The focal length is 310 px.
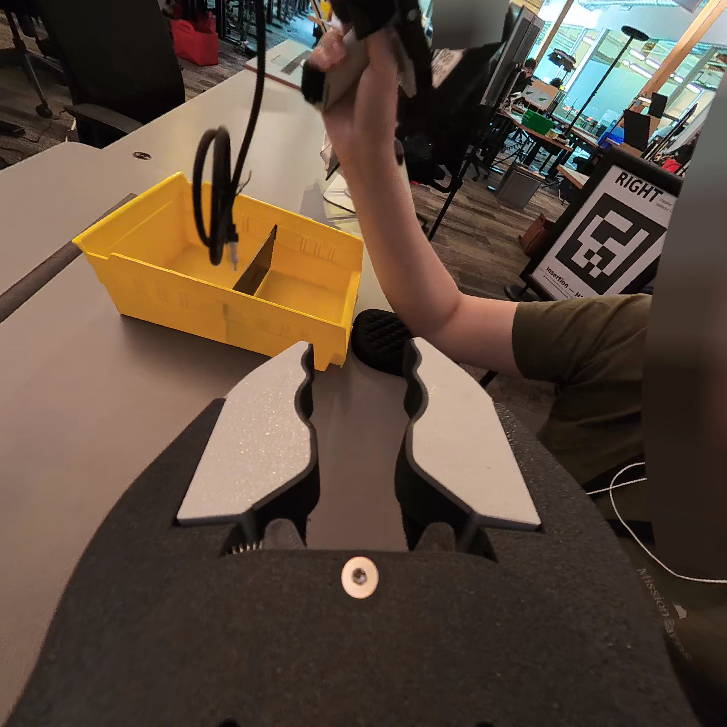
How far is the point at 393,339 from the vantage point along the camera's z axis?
0.485 metres

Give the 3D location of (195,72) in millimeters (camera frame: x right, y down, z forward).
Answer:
(-1775, -3064, 3216)

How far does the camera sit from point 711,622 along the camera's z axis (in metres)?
0.245

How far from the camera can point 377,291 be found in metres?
0.585

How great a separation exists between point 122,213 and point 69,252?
0.483 feet

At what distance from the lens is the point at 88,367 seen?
0.326m

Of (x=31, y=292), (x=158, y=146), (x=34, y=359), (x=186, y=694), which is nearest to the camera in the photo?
(x=186, y=694)

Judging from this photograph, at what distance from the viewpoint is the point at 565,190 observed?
4.364 m

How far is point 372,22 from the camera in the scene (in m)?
0.237

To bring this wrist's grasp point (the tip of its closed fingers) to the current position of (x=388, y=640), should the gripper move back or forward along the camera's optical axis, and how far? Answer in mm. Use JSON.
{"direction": "back", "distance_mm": 101}

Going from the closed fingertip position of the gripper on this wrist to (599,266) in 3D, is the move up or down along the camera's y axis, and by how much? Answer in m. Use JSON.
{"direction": "up", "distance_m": 0.202}

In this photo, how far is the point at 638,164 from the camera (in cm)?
57.9

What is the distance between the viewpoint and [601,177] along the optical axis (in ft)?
2.091

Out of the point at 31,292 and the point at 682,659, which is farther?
the point at 31,292

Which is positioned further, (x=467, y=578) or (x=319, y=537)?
(x=319, y=537)

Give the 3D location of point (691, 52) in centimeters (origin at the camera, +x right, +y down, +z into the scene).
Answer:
(457.9, -434.1, 426.2)

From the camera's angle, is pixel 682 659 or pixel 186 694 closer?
pixel 186 694

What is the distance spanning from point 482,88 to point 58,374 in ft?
6.821

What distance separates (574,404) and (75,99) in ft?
4.938

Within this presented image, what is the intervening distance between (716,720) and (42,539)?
1.767ft

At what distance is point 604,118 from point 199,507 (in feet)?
22.717

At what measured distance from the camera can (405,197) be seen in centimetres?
34.6

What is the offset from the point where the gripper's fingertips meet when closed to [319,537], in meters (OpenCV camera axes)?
(-0.042, 0.178, 0.153)

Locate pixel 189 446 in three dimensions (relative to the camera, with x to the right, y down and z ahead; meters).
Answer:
(-0.044, 0.021, 0.076)

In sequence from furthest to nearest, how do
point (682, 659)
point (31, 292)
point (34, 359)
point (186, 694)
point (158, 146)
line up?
point (158, 146) → point (31, 292) → point (34, 359) → point (682, 659) → point (186, 694)

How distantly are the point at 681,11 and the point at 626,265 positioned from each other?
22.504 feet

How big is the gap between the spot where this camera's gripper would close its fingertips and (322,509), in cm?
23.6
